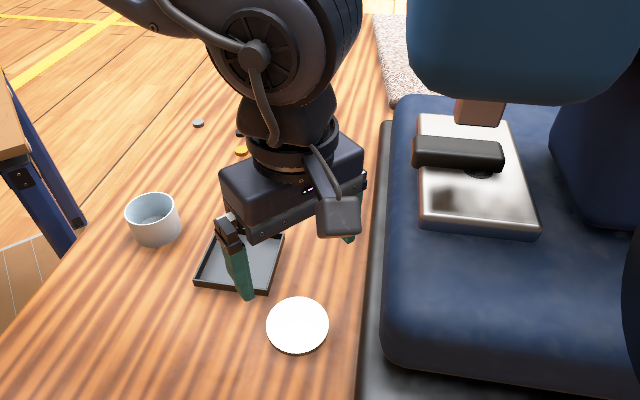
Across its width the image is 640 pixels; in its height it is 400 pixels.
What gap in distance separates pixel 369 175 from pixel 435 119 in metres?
0.195

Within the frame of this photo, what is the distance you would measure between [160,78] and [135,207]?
7.689 feet

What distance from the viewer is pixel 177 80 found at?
2.674 meters

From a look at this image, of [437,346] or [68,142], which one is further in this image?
[68,142]

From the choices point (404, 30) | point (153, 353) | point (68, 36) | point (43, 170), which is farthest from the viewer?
point (68, 36)

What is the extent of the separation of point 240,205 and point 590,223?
389mm

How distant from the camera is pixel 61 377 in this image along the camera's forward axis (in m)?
0.477

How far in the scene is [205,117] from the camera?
0.891m

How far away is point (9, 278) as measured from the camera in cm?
132.8

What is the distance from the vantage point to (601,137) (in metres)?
0.416

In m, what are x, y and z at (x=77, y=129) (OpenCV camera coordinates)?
(-1.337, -0.389, 2.251)

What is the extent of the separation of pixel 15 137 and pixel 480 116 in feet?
2.536

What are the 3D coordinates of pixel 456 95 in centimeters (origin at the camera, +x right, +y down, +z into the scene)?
(12.4, -9.5, 37.1)

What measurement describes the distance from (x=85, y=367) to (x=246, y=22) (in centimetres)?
46.7

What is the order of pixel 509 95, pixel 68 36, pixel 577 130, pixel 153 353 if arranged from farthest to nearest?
pixel 68 36
pixel 153 353
pixel 577 130
pixel 509 95

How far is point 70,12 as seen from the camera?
141.68 inches

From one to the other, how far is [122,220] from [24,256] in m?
1.018

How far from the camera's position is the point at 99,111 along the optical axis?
2.389 m

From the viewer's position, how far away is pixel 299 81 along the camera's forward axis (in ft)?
0.749

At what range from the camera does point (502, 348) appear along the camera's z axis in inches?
14.84

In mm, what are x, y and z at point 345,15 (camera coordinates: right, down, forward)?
(14, -104, 229)

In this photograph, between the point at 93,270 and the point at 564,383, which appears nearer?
the point at 564,383

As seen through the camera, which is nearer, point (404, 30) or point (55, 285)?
point (55, 285)
